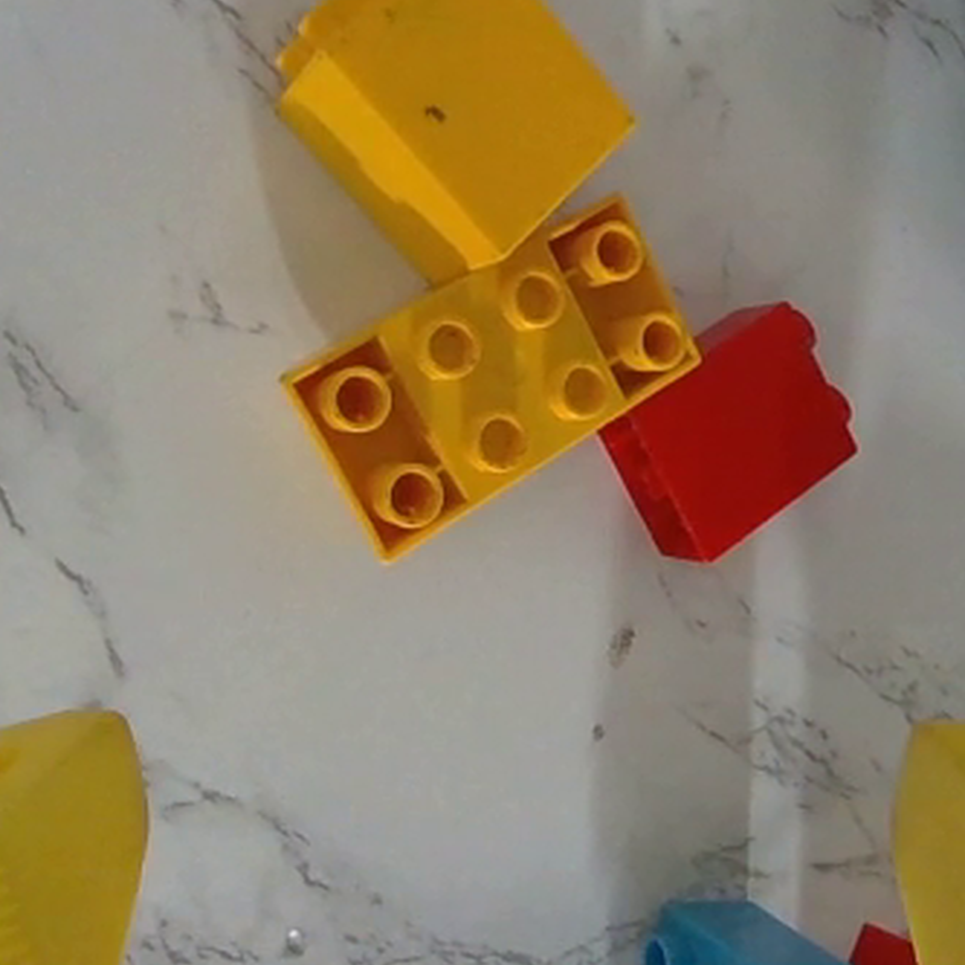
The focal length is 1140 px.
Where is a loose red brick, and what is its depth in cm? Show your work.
Pixel: (731, 430)
Edges: (635, 502), (818, 365)
Apparent size = sqrt((818 - 635)**2 + (502 - 365)**2) = 229 px
Physical size ~ 4.1 cm
Depth = focal length * physical size / apparent size = 1140 * 4.1 / 229 = 20.4 cm
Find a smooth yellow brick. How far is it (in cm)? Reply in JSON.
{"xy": [450, 97], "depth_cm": 15.9}
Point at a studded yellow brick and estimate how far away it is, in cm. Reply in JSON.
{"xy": [491, 378], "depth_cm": 17.4}
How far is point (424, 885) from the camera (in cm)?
19.0
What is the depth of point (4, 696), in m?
0.165
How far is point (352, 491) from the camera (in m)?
0.167
